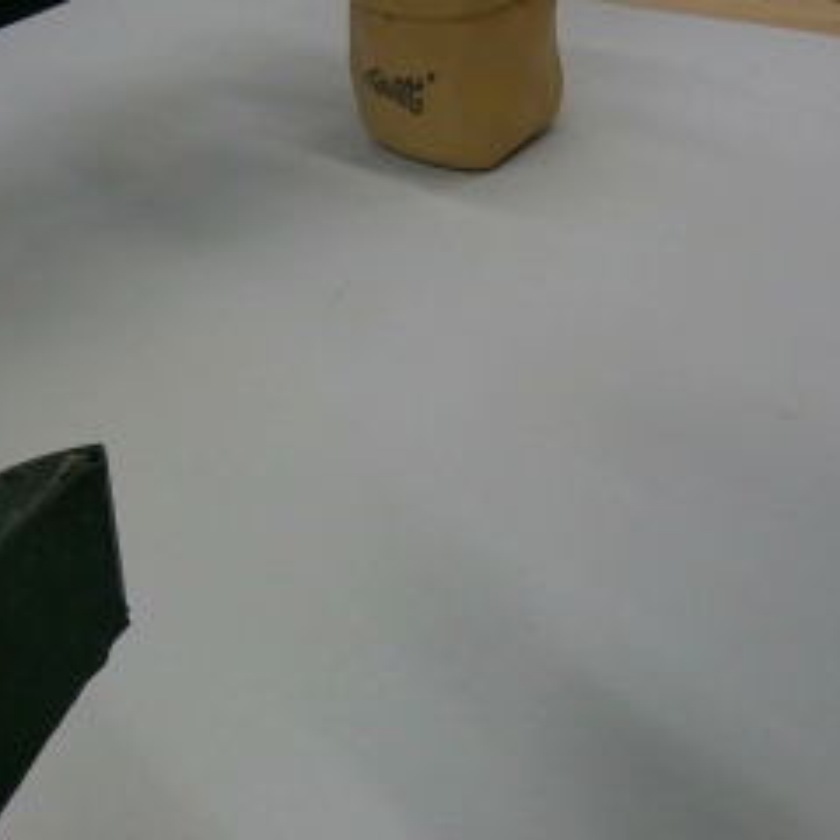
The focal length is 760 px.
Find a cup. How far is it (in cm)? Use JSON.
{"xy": [460, 82], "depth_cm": 26.9}
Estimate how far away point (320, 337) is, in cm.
23.8
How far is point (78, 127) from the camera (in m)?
0.390
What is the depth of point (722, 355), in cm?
20.6
